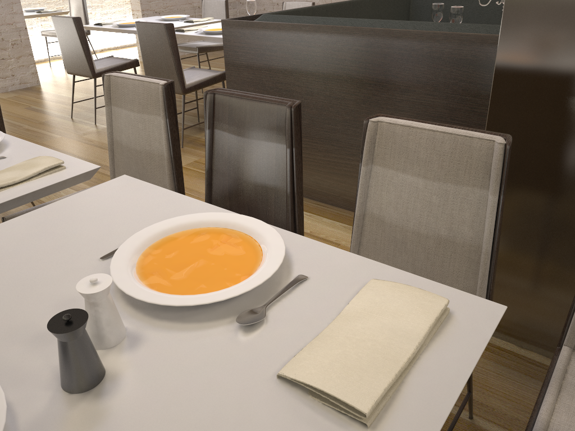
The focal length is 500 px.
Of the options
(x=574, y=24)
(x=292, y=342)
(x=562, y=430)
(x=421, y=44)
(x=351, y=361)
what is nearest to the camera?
(x=351, y=361)

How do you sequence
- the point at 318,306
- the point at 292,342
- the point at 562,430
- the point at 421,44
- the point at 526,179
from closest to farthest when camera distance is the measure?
the point at 292,342, the point at 318,306, the point at 562,430, the point at 526,179, the point at 421,44

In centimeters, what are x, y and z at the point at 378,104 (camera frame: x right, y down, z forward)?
(45, -44, 243)

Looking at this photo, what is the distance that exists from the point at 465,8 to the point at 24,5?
6.09 meters

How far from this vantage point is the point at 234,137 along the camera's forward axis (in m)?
1.59

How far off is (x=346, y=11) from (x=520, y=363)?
8.75 feet

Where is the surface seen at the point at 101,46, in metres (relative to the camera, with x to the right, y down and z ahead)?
(-3.04, -2.43, 8.16)

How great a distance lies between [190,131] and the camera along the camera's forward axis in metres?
4.18

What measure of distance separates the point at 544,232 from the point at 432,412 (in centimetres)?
116

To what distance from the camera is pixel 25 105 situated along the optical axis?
16.8 feet

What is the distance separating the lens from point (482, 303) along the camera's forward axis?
82cm

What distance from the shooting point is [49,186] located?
1.32 meters

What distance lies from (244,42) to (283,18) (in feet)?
0.85

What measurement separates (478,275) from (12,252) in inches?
41.6

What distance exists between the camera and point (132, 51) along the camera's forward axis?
8.11 meters

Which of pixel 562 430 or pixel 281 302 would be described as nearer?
pixel 281 302

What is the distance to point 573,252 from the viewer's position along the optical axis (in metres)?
1.55

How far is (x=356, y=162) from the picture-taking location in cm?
264

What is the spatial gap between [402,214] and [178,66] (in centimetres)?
272

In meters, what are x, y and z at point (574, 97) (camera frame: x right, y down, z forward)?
(0.81, -0.27, 1.40)

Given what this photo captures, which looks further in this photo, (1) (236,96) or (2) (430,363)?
(1) (236,96)

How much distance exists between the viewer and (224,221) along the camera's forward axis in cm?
104

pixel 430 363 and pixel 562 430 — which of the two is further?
pixel 562 430
